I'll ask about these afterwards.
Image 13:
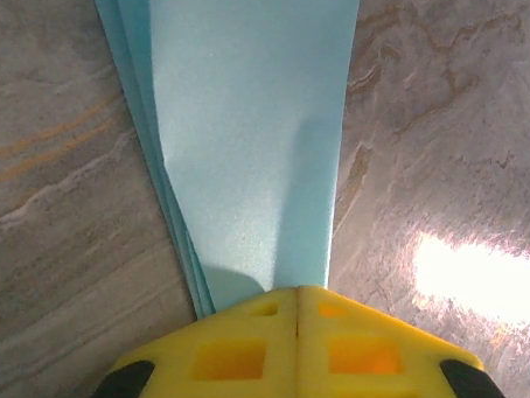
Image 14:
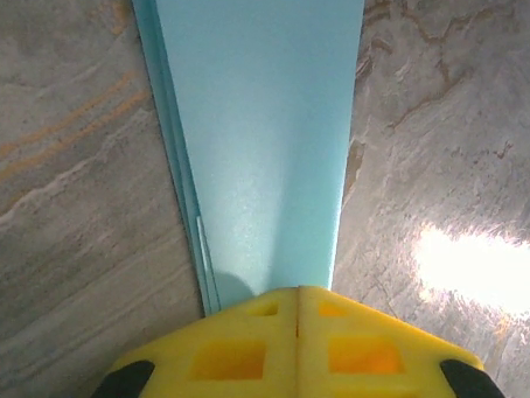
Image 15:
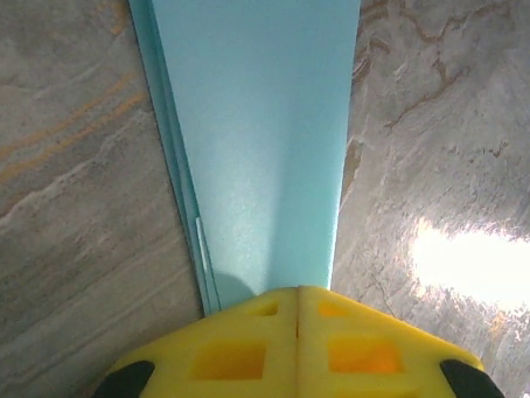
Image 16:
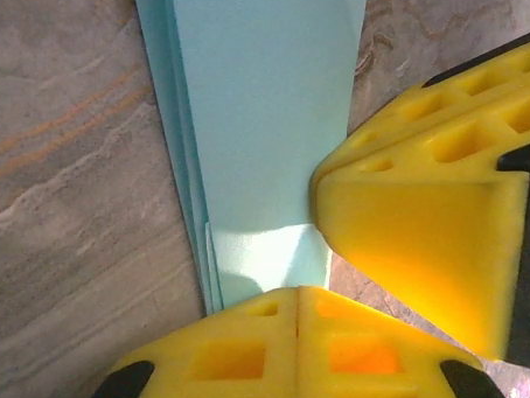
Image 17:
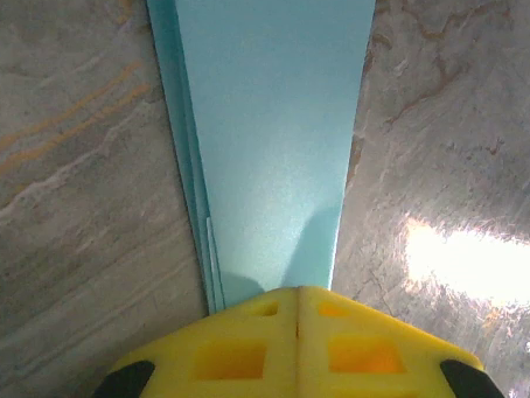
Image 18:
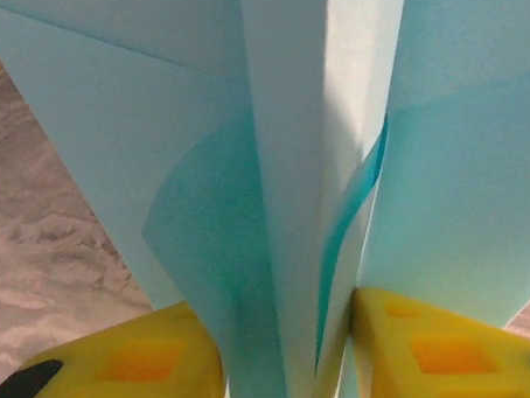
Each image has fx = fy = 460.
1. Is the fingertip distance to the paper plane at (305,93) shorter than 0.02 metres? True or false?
False
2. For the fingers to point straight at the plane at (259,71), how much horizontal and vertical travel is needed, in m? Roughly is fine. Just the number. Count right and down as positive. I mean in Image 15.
[-0.01, -0.05]
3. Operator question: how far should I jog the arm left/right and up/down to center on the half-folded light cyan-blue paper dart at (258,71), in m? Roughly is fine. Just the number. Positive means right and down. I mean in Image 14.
[-0.01, -0.05]
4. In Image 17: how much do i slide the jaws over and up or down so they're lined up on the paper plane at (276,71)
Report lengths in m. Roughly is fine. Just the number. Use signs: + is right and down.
[0.00, -0.05]
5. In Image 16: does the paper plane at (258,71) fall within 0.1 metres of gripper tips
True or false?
True
